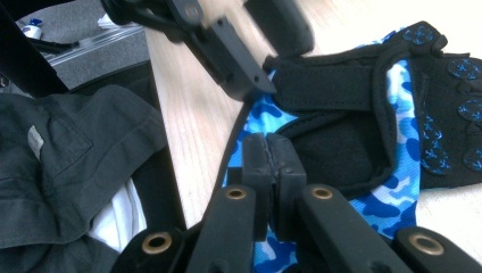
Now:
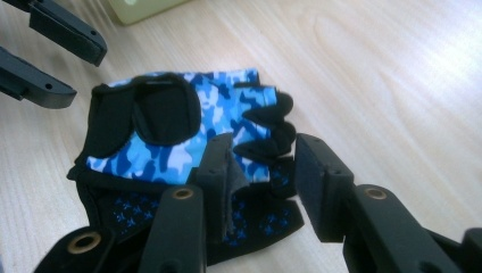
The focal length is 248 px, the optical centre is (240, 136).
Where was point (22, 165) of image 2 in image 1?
[194, 102]
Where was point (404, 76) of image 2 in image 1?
out of view
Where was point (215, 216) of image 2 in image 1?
on the gripper
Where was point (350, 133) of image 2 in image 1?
out of view
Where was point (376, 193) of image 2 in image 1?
on the gripper
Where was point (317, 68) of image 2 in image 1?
out of view
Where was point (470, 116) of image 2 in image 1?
out of view
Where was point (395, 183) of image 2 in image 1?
out of view
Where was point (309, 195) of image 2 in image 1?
on the gripper
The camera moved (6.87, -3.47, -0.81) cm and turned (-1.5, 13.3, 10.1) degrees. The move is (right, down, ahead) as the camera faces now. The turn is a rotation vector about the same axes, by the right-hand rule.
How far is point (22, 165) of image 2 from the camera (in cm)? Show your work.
Match in image 1: (194, 102)
Lens distortion: small
With the camera's turn undone = (194, 102) rotated by (1.5, -13.3, -10.1) degrees = (124, 107)
Disparity in x = 124 − 22 = 102 px
Pixels from centre = 124 − 240 = -116 px
Depth = (focal length × move right − pixels from centre × move ahead) ÷ disparity = (248 × 6.87 − (-116) × (-0.81)) ÷ 102 = (1703.76 − 93.96) ÷ 102 = 1609.8 ÷ 102 = 15.8 cm
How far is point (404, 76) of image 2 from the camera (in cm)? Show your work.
Match in image 1: out of view, so can't triangulate
Estimated depth ≈ 17.8 cm
